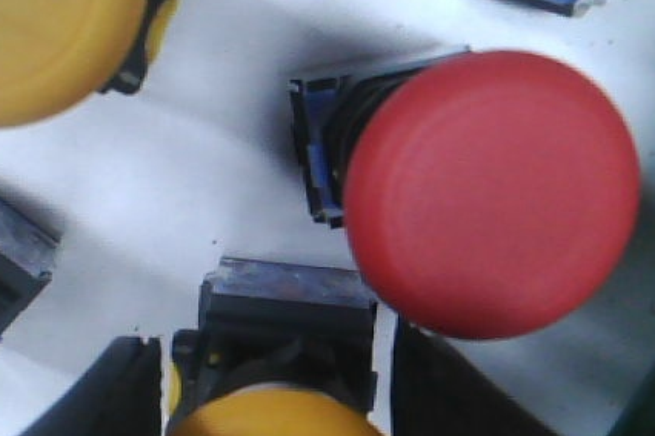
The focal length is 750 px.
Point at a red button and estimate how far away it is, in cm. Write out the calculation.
Pixel: (494, 175)
Endpoints: (345, 195), (638, 195)
Apparent size = 638 - 345 = 293 px
Physical size ≈ 3.8 cm
Depth = focal length × physical size / apparent size = 750 × 3.8 / 293 = 9.7 cm
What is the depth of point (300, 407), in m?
0.103
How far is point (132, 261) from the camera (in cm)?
17.0
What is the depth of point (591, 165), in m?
0.095
